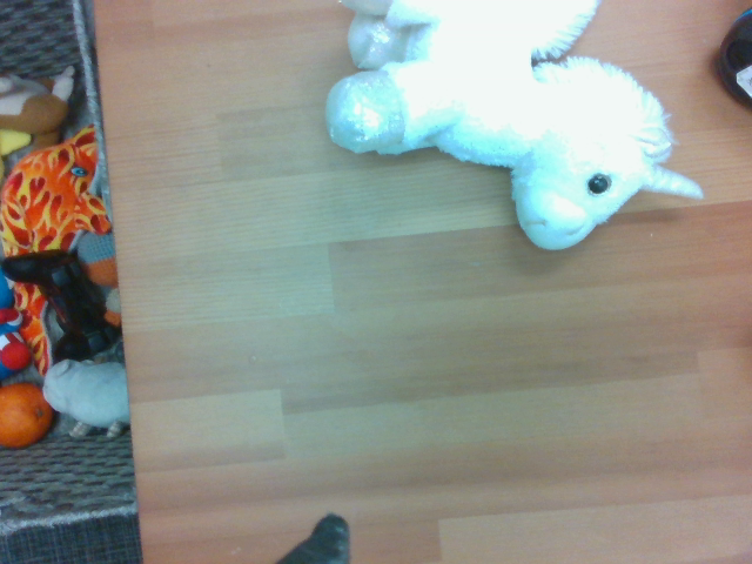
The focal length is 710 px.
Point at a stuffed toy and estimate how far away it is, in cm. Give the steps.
Location: (507, 106)
Edges: (327, 125), (666, 125)
Apparent size = 666 - 327 = 339 px
Real size ≈ 18.9 cm
Distance from the camera = focal length · real size / apparent size = 710 · 18.9 / 339 = 39.6 cm
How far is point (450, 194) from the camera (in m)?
0.451
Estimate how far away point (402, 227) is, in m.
0.451
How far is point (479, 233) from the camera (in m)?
0.450
